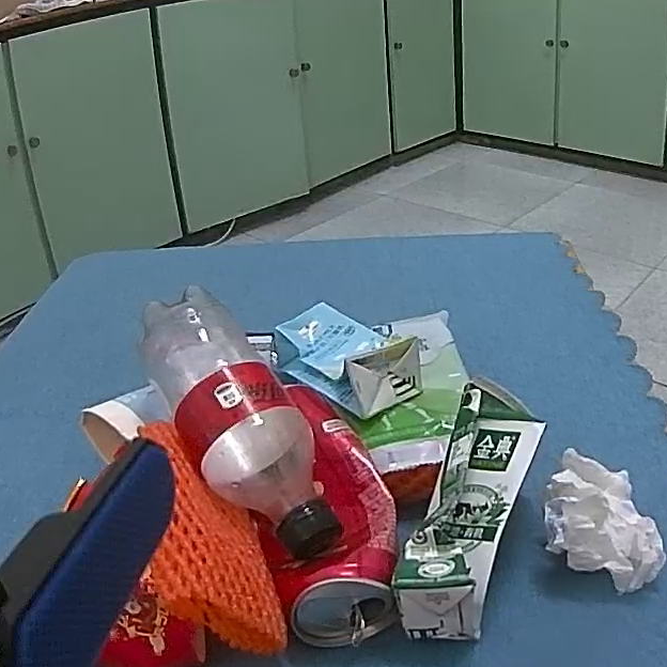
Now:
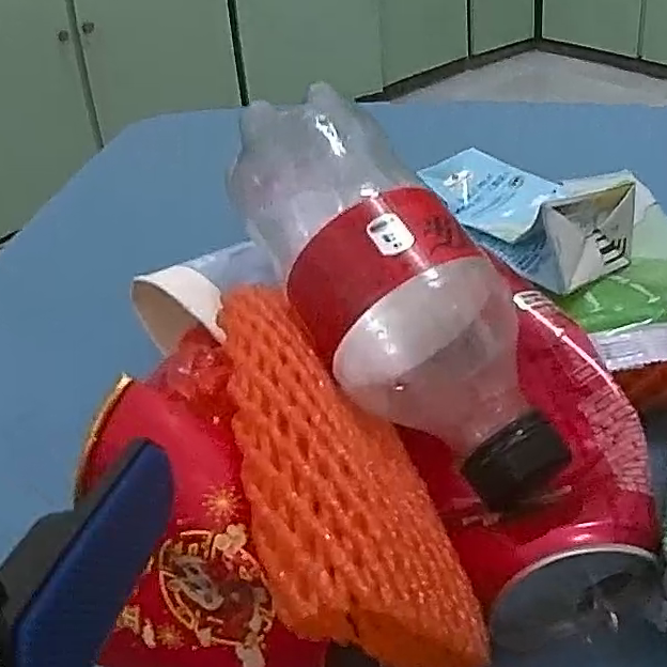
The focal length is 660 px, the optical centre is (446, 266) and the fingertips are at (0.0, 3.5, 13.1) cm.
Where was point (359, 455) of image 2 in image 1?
[212, 524]
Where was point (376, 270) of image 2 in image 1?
[220, 418]
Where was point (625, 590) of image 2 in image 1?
[384, 610]
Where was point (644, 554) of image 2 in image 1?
[380, 585]
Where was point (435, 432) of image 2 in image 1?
[262, 511]
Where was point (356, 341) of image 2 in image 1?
[211, 458]
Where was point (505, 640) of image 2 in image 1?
[311, 640]
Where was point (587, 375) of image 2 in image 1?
[364, 475]
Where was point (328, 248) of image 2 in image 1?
[195, 401]
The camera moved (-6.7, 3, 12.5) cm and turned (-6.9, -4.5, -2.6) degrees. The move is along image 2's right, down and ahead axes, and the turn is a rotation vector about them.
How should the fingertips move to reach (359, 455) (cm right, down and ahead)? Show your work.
In image 1: (212, 524)
Lens distortion: too large to triangulate
Estimated depth: about 16.2 cm
Right of the camera: about -2.2 cm
Down from the camera: about 4.8 cm
From the fingertips = (right, down, depth) - fingertips = (-2.2, 4.8, 16.2) - (0.0, 3.5, 13.1) = (-2.2, 1.3, 3.1) cm
Would closing now pinch that exact spot? no
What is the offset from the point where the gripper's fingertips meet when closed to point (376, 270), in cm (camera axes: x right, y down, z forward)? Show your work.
In image 1: (220, 418)
Lens distortion: too large to triangulate
Estimated depth: about 18.8 cm
Right of the camera = (x - centre x) * depth / focal length = (376 - 446) * 18.8 / 660 = -2.0 cm
Down from the camera = (y - centre y) * depth / focal length = (270 - 266) * 18.8 / 660 = 0.1 cm
From the fingertips = (right, down, depth) - fingertips = (-2.0, 0.1, 18.8) - (0.0, 3.5, 13.1) = (-2.0, -3.4, 5.7) cm
Would closing now pinch that exact spot? no
